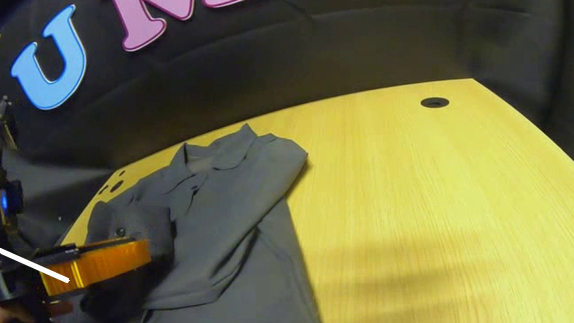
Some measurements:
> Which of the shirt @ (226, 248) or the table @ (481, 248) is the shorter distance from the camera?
the table
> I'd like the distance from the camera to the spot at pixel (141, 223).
313 millimeters
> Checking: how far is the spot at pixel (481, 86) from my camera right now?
492 millimeters
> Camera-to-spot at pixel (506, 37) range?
413 millimeters
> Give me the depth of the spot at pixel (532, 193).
221 millimeters
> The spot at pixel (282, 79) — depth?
602 millimeters
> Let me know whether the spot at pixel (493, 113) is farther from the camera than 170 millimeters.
yes
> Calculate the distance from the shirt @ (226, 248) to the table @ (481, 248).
260 millimeters
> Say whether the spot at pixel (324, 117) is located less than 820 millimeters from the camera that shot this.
yes
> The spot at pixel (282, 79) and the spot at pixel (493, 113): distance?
425 millimeters
